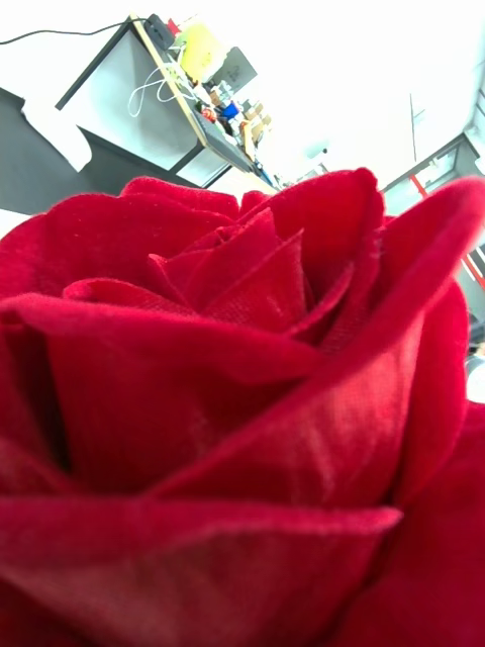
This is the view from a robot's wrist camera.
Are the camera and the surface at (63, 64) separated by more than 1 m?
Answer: yes
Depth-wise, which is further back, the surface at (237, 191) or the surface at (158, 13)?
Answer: the surface at (237, 191)
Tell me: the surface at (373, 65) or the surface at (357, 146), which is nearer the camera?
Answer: the surface at (373, 65)
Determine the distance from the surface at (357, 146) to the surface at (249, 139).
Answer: 1.94 m
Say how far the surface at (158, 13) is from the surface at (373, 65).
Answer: 1.78 m
